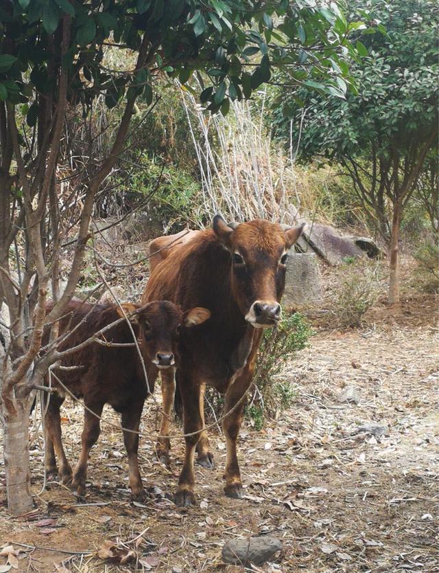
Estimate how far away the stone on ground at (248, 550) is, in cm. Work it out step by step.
Opposite edges: (221, 553), (281, 549)
True size: about 36.0 cm
Size in the image = sqrt((281 - 221)^2 + (553 - 549)^2) = 60 px
Focal length: about 710 px
Depth = focal length * true size / size in the image = 710 * 36.0 / 60 = 426.0 cm
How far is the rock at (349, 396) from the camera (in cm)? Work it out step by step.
Opposite edges: (339, 397), (360, 397)
True size: about 25.0 cm
Size in the image = 360 - 339 = 21 px
Depth = focal length * true size / size in the image = 710 * 25.0 / 21 = 845.2 cm
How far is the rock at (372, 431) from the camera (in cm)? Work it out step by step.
Opposite edges: (356, 428), (386, 433)
True size: about 30.3 cm
Size in the image = sqrt((386 - 356)^2 + (433 - 428)^2) = 30 px
Depth = focal length * true size / size in the image = 710 * 30.3 / 30 = 717.1 cm
